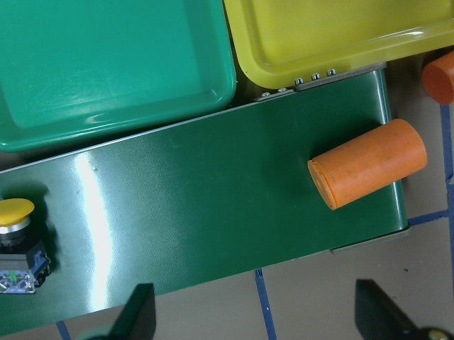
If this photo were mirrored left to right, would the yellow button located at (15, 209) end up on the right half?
yes
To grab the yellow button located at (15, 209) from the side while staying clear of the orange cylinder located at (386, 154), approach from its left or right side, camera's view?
left
